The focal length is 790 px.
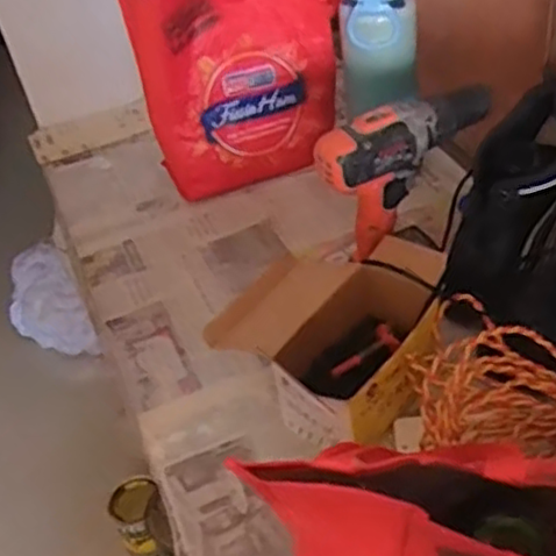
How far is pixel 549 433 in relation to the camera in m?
0.669

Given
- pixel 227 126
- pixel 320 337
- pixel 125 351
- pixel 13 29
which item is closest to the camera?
pixel 320 337

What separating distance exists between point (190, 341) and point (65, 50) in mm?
620

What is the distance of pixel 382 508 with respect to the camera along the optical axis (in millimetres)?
449

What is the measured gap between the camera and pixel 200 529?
0.696m

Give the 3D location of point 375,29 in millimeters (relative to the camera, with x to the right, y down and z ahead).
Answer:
(104, -267, 847)

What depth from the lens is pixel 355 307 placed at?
76.9cm

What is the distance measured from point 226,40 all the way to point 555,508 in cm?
59.9

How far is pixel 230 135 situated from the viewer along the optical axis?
95.5 cm

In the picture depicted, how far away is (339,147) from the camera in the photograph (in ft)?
2.303

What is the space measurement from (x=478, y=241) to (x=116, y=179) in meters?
0.525

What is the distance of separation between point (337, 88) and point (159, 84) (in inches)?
8.47

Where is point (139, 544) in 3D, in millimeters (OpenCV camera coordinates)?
(-250, 482, 1449)

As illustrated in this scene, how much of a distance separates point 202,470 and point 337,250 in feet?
0.974

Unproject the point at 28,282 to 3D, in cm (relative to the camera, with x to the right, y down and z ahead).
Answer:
(-56.4, 0.9, 183.7)

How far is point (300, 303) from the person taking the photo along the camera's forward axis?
2.465 ft

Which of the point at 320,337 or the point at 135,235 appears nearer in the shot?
the point at 320,337

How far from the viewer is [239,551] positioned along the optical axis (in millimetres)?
668

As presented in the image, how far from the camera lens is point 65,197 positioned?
1026 millimetres

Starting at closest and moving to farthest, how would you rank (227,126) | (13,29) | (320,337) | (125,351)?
(320,337), (125,351), (227,126), (13,29)

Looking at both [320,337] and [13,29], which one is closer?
[320,337]

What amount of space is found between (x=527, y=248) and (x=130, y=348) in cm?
42.1

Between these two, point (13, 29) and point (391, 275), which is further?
point (13, 29)
